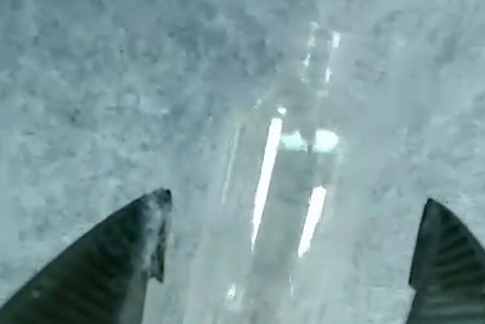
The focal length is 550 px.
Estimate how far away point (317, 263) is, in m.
0.179
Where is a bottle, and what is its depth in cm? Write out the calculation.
Location: (270, 261)
Endpoints: (210, 201), (355, 234)
Span in the image = sqrt((355 - 210)**2 + (234 - 201)**2) = 149 px
True span ~ 4.8 cm
Distance from the camera = focal length * true span / span in the image = 550 * 4.8 / 149 = 17.7 cm
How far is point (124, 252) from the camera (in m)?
0.103
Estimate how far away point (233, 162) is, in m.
0.168
